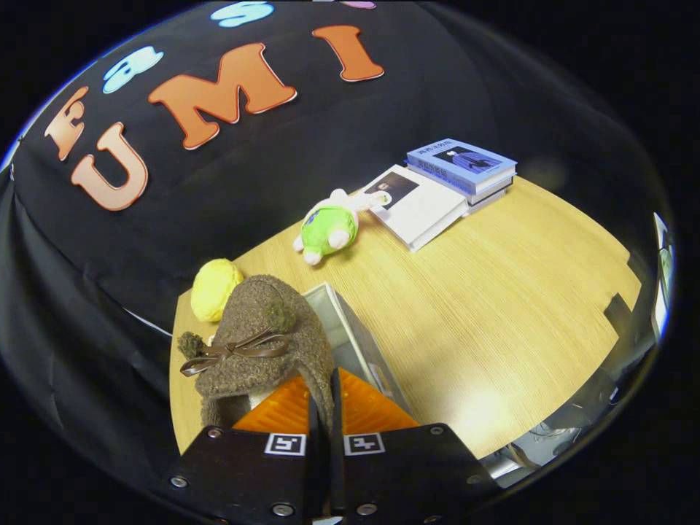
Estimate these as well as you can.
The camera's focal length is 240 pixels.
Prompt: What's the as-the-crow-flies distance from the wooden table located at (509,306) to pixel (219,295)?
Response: 56.5 cm

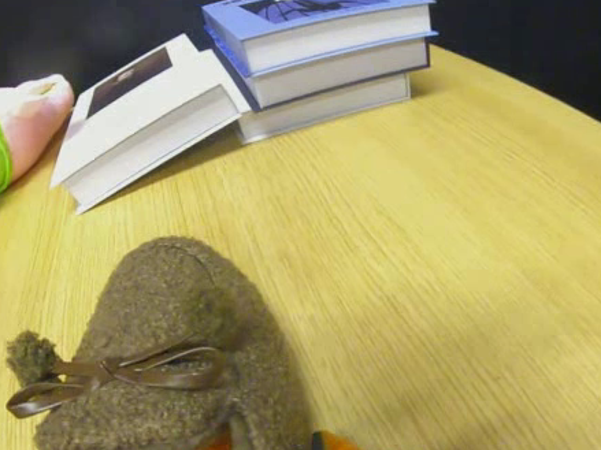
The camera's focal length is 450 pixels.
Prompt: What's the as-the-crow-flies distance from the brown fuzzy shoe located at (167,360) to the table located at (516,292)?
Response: 15.8 cm

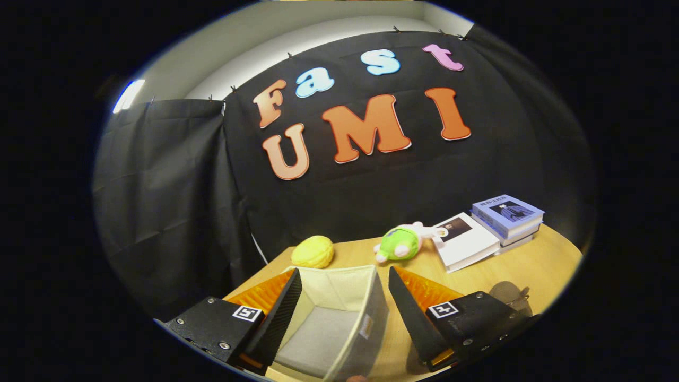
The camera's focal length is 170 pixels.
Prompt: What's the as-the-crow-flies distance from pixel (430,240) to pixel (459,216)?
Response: 14.6 cm

